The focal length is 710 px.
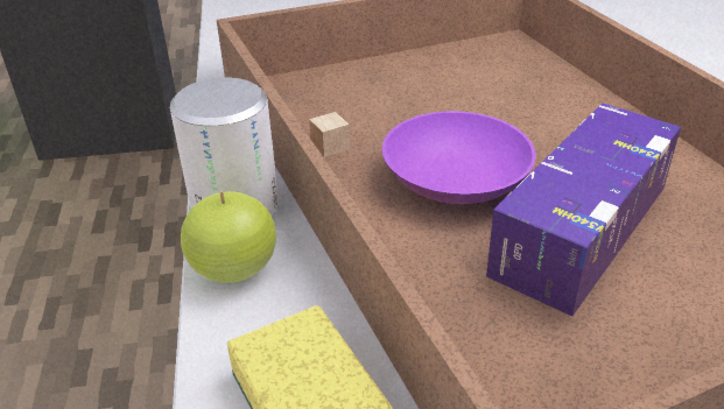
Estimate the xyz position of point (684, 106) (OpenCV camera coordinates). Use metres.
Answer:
(0.322, -0.098, 0.687)

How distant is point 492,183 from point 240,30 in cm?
33.5

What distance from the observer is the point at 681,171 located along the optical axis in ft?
2.149

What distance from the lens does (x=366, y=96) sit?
785 mm

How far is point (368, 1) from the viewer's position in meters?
0.823

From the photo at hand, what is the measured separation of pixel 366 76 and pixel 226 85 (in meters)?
0.276

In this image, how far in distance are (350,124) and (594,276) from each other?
316 millimetres

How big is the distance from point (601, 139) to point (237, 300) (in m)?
0.320

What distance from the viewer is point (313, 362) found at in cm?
44.6

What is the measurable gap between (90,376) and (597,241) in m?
1.083

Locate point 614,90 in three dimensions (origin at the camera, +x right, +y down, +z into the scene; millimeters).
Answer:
(284, -129, 779)

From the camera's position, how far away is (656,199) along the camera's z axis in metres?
0.621

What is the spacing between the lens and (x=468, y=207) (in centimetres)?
61.7

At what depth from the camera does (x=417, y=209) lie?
0.618 metres

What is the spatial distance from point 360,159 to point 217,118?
0.598 ft

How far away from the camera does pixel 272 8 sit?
1000mm

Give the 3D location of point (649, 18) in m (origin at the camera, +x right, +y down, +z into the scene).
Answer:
(0.402, -0.261, 0.964)

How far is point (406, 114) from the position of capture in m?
0.750
